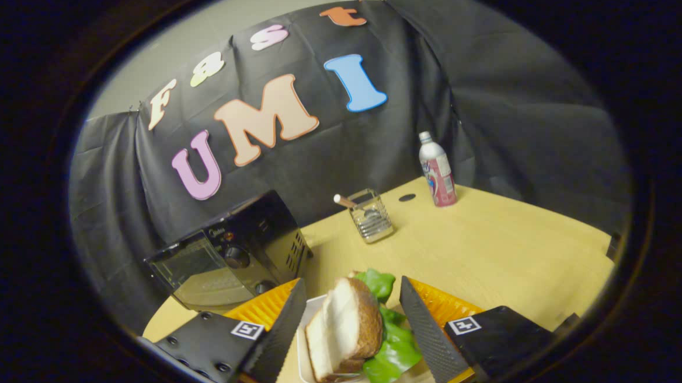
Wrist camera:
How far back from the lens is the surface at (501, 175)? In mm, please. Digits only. 626
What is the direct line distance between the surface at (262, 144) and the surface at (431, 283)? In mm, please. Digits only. 740
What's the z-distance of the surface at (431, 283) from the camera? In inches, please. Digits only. 8.5
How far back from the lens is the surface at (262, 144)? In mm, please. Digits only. 692
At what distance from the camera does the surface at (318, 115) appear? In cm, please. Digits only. 68.1
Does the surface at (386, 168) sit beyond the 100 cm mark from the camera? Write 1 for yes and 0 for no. 0
